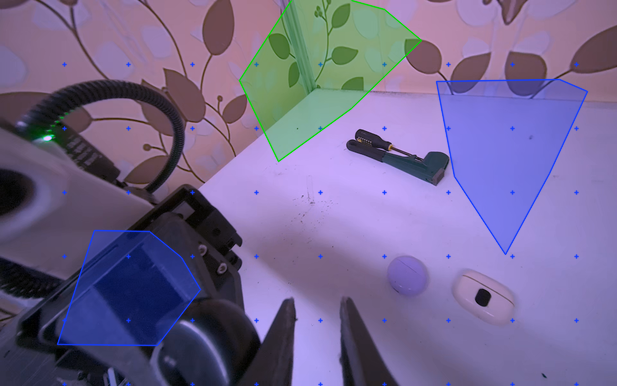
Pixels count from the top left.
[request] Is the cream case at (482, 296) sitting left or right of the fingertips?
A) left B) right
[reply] B
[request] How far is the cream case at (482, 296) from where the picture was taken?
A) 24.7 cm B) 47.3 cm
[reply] A
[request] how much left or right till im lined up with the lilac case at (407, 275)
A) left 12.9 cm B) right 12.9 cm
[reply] B
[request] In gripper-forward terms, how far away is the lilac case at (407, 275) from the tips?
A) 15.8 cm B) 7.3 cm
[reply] A
